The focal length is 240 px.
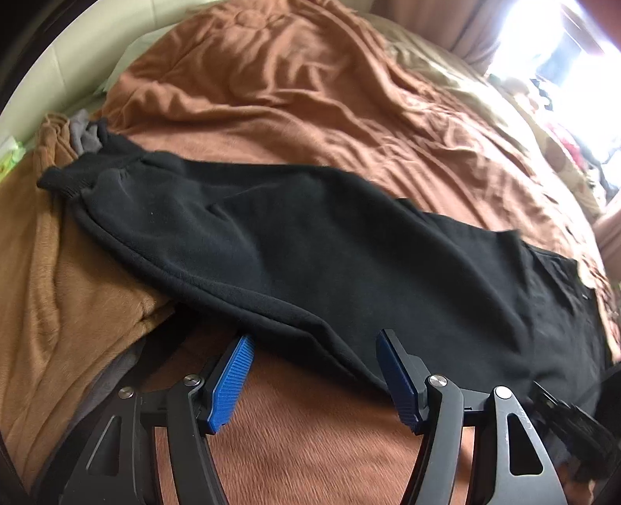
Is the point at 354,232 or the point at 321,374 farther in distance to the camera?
the point at 354,232

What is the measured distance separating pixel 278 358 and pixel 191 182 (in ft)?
0.455

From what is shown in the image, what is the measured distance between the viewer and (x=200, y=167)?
7.59 inches

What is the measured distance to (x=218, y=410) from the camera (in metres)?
0.062

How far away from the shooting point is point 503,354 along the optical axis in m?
0.149

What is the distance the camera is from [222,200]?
0.164 m

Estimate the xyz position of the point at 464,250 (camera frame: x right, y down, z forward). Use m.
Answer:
(0.157, -0.004, 0.210)

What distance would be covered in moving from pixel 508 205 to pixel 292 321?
1.362 feet

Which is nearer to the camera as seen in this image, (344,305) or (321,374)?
(321,374)

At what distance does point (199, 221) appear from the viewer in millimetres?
125

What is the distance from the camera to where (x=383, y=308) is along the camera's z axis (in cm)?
15.5

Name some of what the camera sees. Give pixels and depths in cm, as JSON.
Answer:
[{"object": "black sweatshirt", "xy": [311, 248], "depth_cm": 16.6}, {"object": "rumpled orange quilt", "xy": [295, 96], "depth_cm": 26.4}]

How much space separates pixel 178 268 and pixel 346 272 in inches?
4.26

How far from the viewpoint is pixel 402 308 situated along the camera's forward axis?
0.158 meters

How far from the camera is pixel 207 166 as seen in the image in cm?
19.6

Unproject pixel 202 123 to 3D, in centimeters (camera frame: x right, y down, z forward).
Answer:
(-12.9, -15.7, 23.7)

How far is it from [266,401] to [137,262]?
97mm
